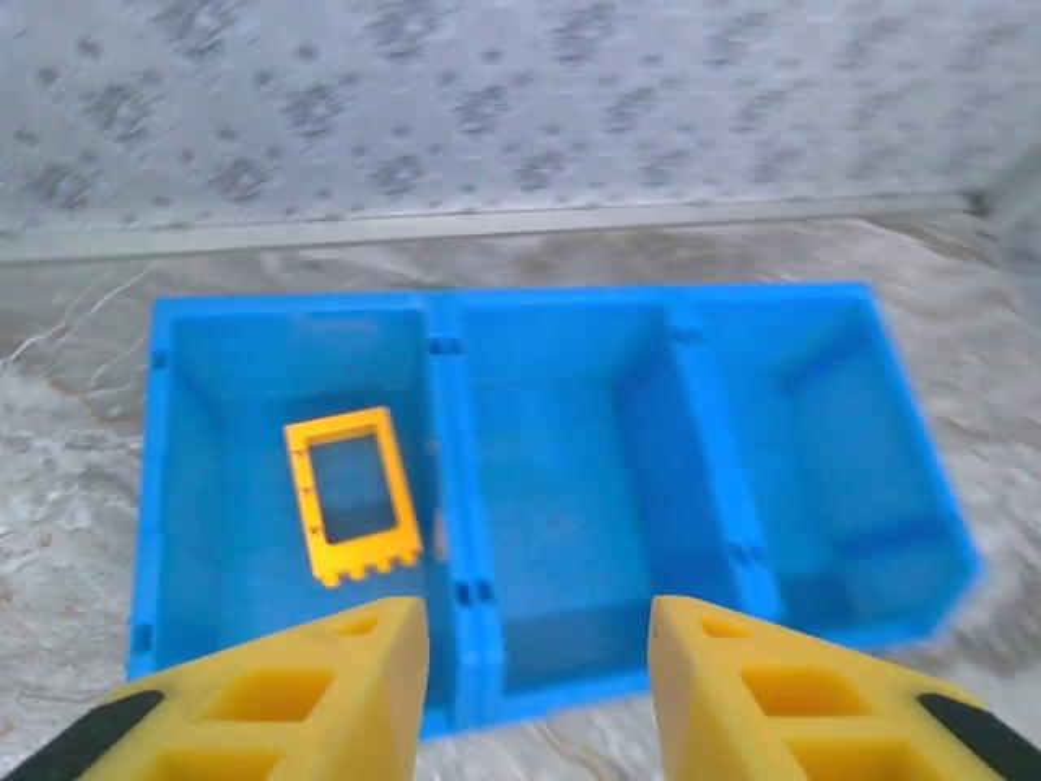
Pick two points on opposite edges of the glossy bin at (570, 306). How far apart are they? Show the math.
Physical size ≈ 45.4 cm
Edges: (139, 520), (955, 505)
Size in pixels = sqrt((955 - 139)^2 + (520 - 505)^2) = 816 px
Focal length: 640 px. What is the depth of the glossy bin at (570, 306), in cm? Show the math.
Depth = focal length * physical size / size in pixels = 640 * 45.4 / 816 = 35.6 cm
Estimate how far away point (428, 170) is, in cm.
49.7
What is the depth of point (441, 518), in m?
0.33
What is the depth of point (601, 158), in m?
0.53
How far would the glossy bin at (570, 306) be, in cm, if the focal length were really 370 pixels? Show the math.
Depth = focal length * physical size / size in pixels = 370 * 45.4 / 816 = 20.6 cm
